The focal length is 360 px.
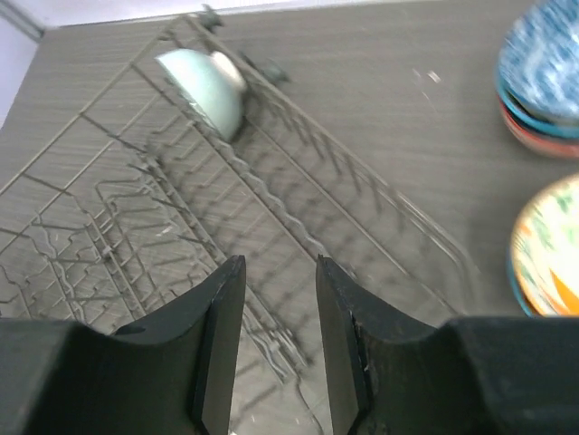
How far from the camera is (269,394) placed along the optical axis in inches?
13.39

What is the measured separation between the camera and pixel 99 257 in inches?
18.21

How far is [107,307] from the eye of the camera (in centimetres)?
43.7

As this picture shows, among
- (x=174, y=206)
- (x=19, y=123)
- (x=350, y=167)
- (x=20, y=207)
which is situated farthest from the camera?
(x=19, y=123)

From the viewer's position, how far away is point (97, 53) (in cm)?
60.2

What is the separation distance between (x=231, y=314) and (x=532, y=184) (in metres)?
0.319

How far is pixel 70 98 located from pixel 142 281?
1.225 feet

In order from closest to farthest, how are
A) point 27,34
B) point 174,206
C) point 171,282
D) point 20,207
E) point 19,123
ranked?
point 171,282, point 174,206, point 20,207, point 19,123, point 27,34

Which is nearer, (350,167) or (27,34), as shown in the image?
(350,167)

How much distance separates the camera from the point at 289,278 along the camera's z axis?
368mm

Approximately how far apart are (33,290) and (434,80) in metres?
0.577

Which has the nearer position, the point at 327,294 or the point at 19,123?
the point at 327,294

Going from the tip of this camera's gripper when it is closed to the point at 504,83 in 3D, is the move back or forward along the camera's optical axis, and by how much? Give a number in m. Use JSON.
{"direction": "forward", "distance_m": 0.112}

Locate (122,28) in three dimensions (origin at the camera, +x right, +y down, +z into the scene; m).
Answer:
(-0.275, -0.327, 0.597)

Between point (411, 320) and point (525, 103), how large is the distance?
0.804 ft

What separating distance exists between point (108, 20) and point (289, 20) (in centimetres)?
36.1

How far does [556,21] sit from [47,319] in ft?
2.047

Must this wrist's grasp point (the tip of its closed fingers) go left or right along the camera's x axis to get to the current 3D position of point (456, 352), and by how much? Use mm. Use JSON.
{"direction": "right", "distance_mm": 20}

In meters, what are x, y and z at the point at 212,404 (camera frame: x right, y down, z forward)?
(-0.017, 0.043, 0.084)

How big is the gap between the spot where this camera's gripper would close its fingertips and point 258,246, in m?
0.243

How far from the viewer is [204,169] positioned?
17.64 inches

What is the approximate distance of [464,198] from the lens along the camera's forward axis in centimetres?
33.0

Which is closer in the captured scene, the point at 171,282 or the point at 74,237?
the point at 171,282

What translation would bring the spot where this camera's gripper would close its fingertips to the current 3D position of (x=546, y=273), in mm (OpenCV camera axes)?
(174, 16, 81)

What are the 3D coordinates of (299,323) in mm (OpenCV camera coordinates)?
(15, 100, 349)

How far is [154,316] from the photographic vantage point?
0.276 feet

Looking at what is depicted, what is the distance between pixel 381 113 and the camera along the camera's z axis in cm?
38.4
